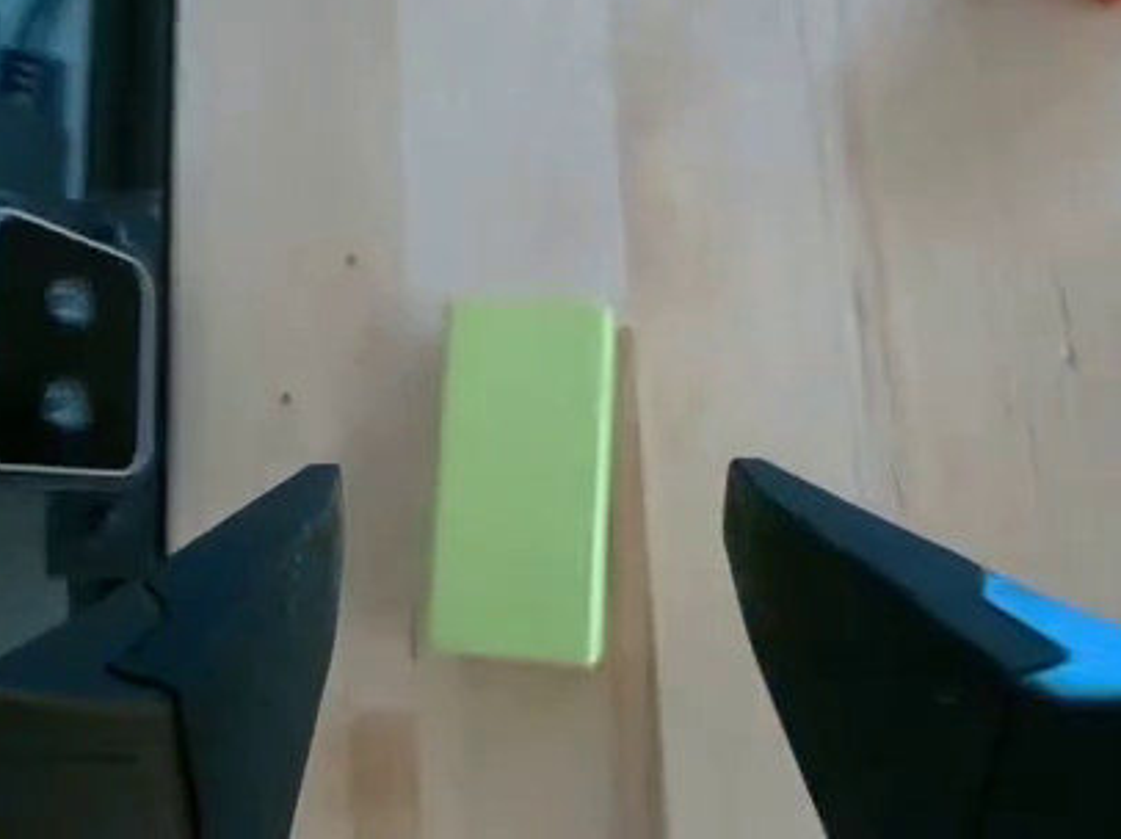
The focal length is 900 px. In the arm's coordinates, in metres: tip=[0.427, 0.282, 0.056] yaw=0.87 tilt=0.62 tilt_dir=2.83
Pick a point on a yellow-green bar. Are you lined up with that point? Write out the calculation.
Yellow-green bar: pixel (525, 481)
Spot straight below the gripper: (585, 507)
Error right in the image: about -0.009 m
Error up in the image: about 0.004 m
Image right, in the arm's axes = (cos(yaw), sin(yaw)) = (cos(0.87), sin(0.87)) = (0.645, 0.764)
Image up, in the arm's axes = (-sin(yaw), cos(yaw)) = (-0.764, 0.645)
Move = error right * image right + error up * image up = -0.009 * (0.645, 0.764) + 0.004 * (-0.764, 0.645) = (-0.009, -0.004) m
Target = tip + move = (0.427, 0.282) + (-0.009, -0.004) = (0.418, 0.278) m
Length of the move = sqrt((-0.009)^2 + (-0.004)^2) = 0.010 m
Lined up (within 0.02 m)? 0.010 < 0.02, so yes
